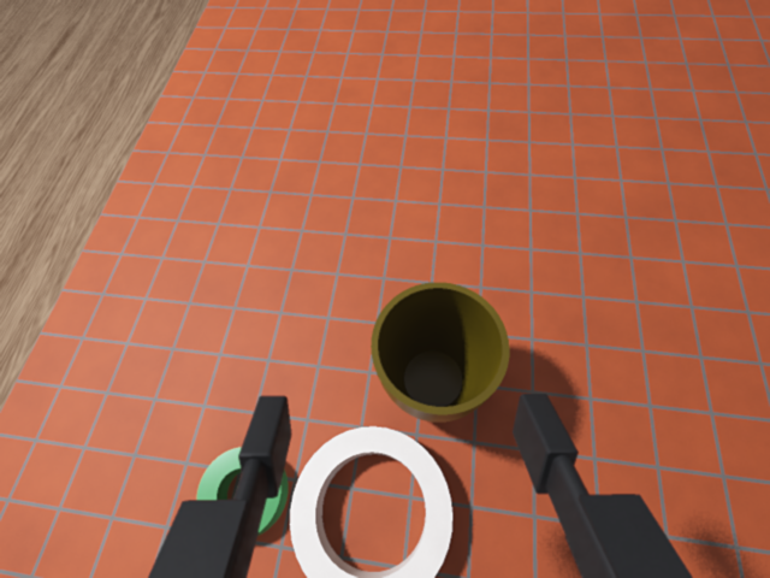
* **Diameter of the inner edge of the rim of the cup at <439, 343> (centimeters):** 8
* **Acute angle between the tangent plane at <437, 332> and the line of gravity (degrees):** 15
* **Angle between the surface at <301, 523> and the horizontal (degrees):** 0
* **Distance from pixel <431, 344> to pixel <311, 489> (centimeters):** 14
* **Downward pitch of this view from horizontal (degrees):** 64
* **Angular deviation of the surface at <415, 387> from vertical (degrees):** 90
